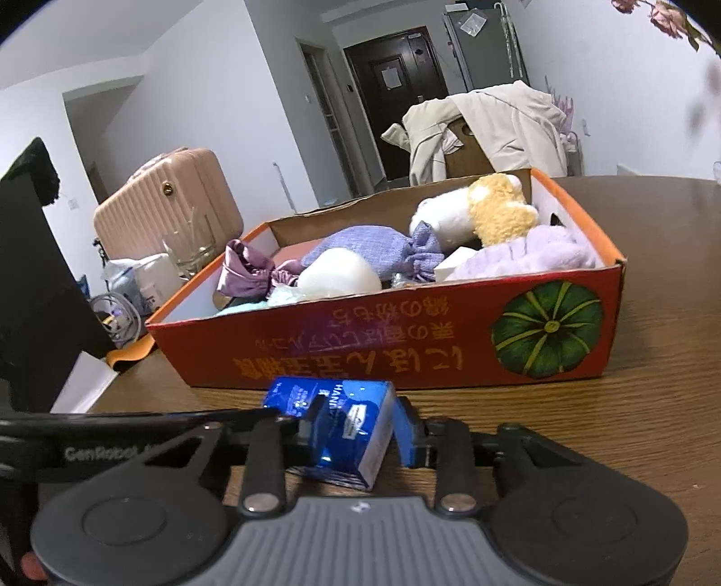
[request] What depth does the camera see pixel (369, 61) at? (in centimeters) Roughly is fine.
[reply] 344 centimeters
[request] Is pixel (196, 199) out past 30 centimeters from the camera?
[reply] yes
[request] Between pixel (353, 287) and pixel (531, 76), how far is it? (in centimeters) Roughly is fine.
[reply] 286 centimeters
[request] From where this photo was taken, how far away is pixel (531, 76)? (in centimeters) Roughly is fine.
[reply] 184 centimeters
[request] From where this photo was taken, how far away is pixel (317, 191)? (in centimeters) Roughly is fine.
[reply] 269 centimeters
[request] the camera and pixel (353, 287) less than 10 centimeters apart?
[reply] no
